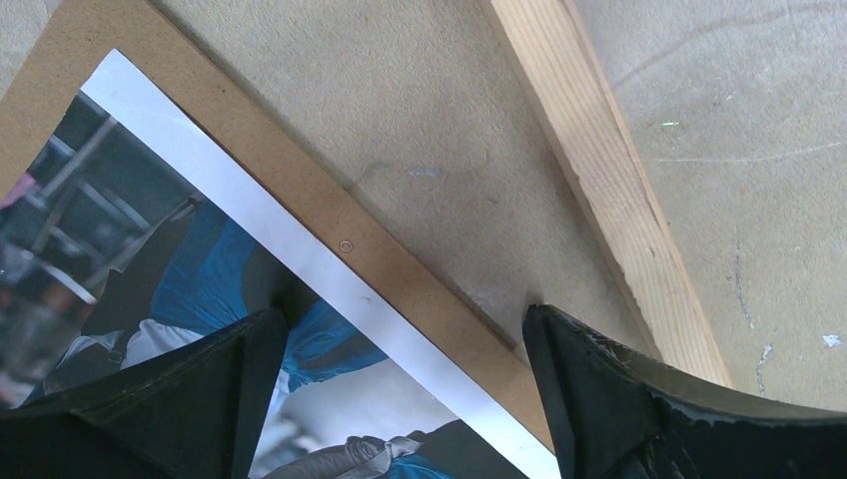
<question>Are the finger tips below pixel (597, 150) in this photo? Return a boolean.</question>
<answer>true</answer>
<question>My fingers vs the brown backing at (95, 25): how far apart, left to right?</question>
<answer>left: 3 inches</answer>
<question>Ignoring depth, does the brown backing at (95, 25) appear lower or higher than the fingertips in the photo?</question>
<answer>higher</answer>
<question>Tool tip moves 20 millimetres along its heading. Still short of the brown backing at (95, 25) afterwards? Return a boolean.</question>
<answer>true</answer>
